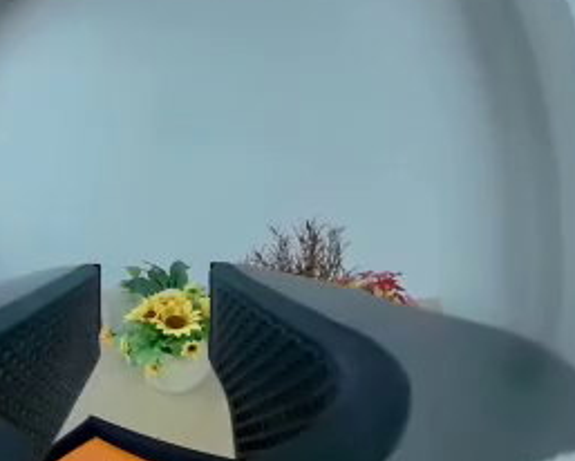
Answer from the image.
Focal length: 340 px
depth at pixel (193, 207): 112.8 cm
pixel (289, 354) → pixel (224, 52) length: 107.1 cm
pixel (462, 139) compared to pixel (289, 354), nearer: Pixel (289, 354)
lens-to-pixel (412, 7) distance: 79.8 cm
pixel (462, 12) depth: 77.3 cm
measured depth of pixel (224, 52): 96.6 cm
depth reading for pixel (189, 410): 57.0 cm
pixel (412, 7) ↔ pixel (189, 410) distance: 102.2 cm
